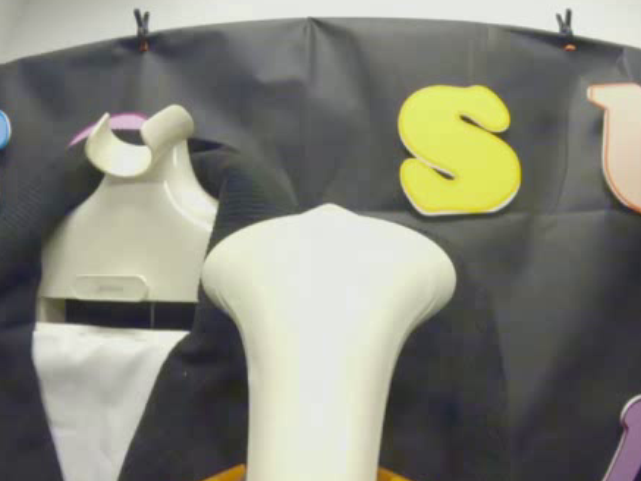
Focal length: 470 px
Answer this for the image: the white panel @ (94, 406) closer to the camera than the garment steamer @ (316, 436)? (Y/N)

N

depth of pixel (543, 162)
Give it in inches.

Maybe 26.3 inches.

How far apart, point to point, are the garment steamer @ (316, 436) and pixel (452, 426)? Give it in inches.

Estimated: 4.6 inches.

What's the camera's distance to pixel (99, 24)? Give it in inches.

I'd say 36.1 inches.

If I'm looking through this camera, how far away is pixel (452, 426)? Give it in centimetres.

Around 19.4 centimetres.

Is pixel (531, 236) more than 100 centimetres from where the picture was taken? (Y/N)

N

